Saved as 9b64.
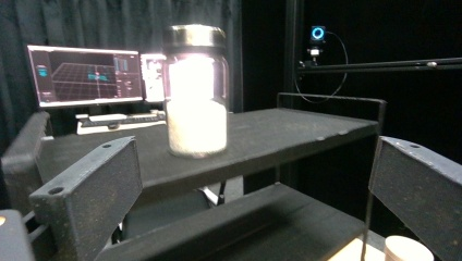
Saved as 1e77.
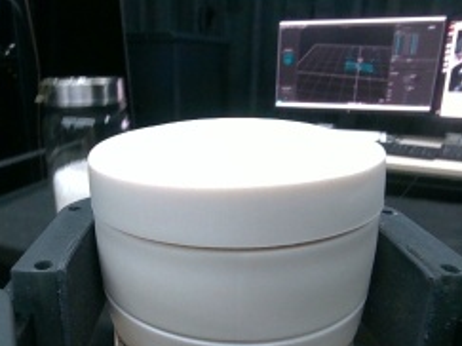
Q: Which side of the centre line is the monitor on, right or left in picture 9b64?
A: left
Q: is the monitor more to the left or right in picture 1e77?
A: right
